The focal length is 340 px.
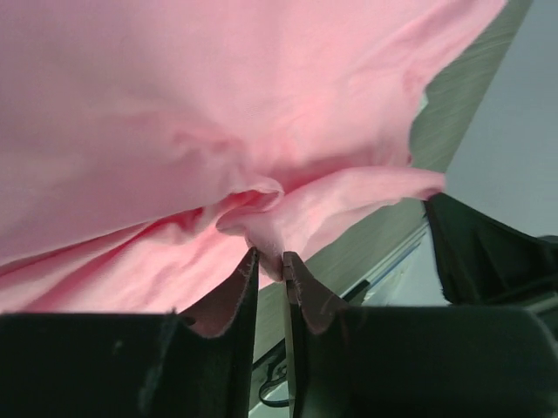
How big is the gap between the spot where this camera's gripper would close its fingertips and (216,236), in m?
0.047

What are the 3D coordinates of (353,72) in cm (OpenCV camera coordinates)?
(4.0, -7.6, 18.7)

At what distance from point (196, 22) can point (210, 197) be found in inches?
2.61

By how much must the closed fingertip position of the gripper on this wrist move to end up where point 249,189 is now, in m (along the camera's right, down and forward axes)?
(-0.011, -0.028, 0.012)

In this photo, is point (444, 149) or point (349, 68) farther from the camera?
point (444, 149)

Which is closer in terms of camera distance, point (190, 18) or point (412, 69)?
point (190, 18)

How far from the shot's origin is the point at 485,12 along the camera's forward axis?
0.235 meters

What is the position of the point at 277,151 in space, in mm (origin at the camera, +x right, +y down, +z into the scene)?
(-1, -31, 180)

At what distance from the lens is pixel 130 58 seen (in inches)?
4.04

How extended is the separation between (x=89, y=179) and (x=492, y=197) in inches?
22.13

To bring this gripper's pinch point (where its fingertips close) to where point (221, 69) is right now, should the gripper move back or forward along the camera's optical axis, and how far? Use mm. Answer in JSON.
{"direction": "back", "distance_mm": 24}

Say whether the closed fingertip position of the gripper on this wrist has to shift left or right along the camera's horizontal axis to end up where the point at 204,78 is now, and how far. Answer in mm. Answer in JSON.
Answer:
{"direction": "left", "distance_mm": 24}

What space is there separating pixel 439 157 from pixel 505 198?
153 millimetres

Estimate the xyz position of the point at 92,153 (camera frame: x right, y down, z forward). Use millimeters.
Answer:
(-63, -19, 114)

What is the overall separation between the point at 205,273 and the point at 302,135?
98mm

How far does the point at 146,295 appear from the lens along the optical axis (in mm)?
174

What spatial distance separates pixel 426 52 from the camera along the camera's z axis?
224 millimetres

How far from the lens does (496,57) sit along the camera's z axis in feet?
1.263

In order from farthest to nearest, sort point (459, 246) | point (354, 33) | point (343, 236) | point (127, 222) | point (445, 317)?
1. point (343, 236)
2. point (459, 246)
3. point (354, 33)
4. point (127, 222)
5. point (445, 317)

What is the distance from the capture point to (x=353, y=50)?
0.174m

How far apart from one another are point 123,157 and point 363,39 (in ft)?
0.429

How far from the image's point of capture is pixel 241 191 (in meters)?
0.158

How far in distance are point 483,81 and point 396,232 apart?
21.9cm

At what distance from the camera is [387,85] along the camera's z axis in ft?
0.732

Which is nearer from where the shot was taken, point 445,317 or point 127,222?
point 445,317

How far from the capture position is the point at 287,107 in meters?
0.164

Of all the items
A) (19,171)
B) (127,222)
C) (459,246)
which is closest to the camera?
(19,171)
